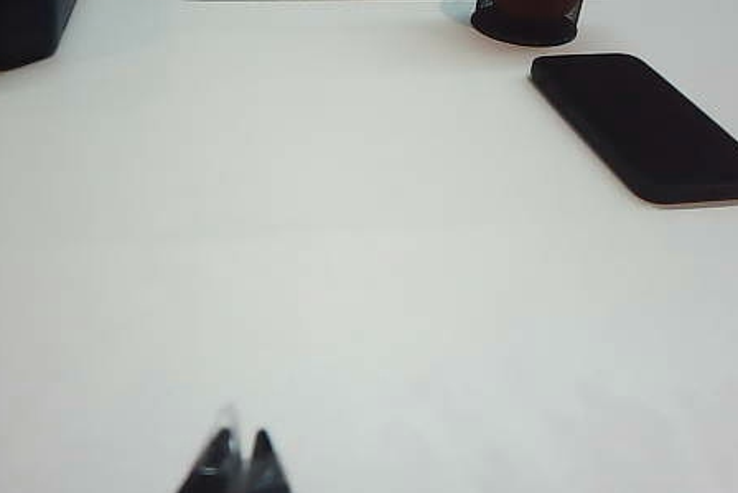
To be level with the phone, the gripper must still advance 13 inches.
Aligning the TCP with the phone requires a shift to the right.
